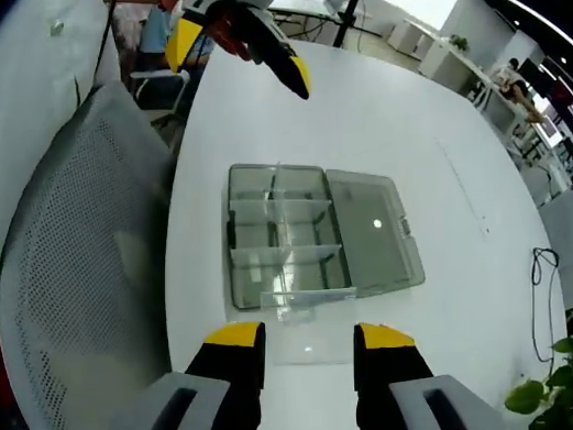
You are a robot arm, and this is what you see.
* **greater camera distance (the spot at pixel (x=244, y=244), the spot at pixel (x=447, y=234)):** spot at pixel (x=447, y=234)
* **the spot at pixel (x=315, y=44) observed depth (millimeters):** 632
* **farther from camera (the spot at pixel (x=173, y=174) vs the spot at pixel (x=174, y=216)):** spot at pixel (x=173, y=174)
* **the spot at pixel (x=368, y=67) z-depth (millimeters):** 619
